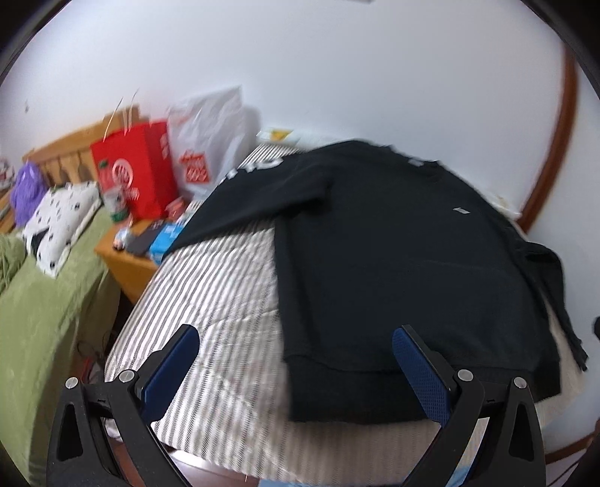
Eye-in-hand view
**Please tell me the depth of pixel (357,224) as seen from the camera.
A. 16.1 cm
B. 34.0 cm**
B.

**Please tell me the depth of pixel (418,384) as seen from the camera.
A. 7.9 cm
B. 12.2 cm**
A.

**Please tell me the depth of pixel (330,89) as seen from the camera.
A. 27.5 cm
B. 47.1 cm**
B.

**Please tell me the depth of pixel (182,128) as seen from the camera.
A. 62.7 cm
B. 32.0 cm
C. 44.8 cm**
C.

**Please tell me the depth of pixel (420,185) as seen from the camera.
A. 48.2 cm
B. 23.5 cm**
A.

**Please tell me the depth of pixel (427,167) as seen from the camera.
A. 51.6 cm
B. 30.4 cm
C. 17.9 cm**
A.

